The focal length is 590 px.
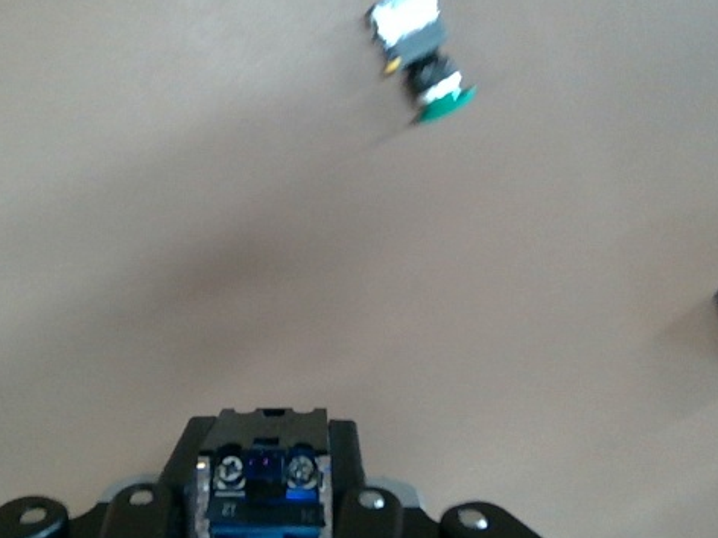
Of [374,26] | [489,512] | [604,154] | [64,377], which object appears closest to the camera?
[489,512]

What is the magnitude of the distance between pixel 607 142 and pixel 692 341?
0.18 meters

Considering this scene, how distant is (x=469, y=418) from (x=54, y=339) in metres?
0.31

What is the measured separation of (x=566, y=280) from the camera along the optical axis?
0.44 meters

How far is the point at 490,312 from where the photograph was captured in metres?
0.44

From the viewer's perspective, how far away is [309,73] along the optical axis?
365mm

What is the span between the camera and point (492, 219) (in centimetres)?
41.7

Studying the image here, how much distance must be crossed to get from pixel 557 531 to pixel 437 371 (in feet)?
0.62

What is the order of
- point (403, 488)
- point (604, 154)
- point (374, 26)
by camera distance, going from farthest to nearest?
point (403, 488) → point (604, 154) → point (374, 26)

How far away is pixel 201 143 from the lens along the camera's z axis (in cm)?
36.5

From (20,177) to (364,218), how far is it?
221 mm

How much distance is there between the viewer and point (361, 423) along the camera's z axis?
17.52 inches

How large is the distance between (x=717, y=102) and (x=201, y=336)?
395mm

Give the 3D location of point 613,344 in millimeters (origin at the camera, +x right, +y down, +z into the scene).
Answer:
(193, 57, 466)

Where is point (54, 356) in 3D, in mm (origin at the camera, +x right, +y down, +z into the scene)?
(-207, 59, 386)

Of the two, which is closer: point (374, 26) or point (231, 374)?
point (374, 26)

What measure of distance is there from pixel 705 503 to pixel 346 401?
13.13 inches

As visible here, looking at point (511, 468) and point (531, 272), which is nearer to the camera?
point (531, 272)

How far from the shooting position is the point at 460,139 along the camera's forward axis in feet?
1.30

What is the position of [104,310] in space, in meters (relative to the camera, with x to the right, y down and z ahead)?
(-0.171, 0.028, 0.383)

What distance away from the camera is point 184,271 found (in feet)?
1.27

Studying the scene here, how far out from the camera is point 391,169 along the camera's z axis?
0.39 metres

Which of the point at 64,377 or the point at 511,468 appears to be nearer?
the point at 64,377
